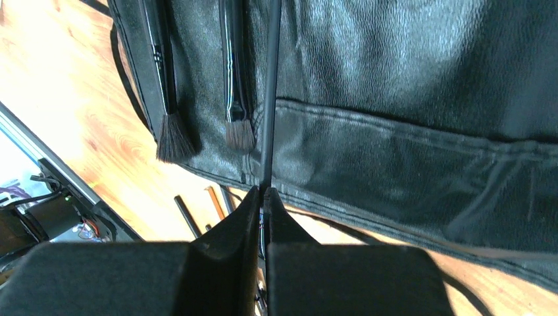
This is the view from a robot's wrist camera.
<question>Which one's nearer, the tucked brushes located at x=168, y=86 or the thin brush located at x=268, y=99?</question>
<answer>The thin brush.</answer>
